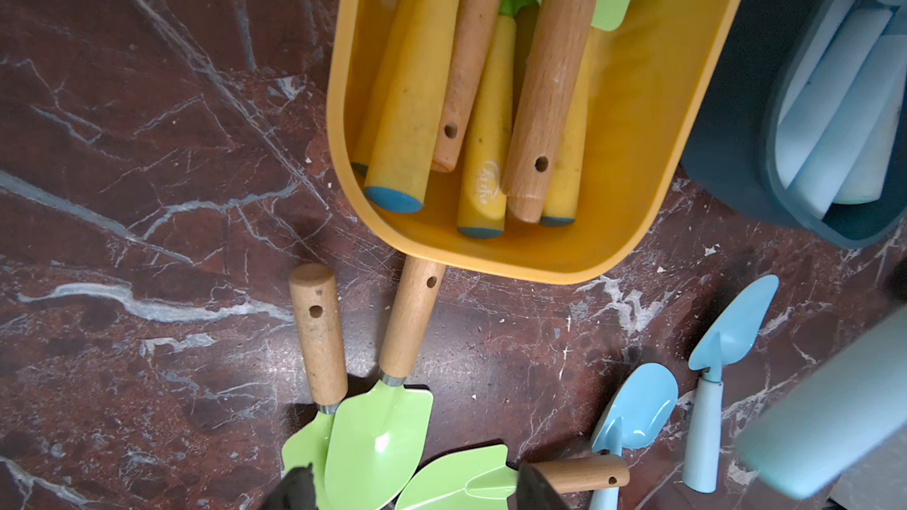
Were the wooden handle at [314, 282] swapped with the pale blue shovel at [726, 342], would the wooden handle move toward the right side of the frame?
Yes
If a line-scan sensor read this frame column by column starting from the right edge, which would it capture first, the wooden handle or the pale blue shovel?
The pale blue shovel
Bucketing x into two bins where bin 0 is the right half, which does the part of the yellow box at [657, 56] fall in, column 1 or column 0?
Column 0
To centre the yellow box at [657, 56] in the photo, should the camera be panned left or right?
Right
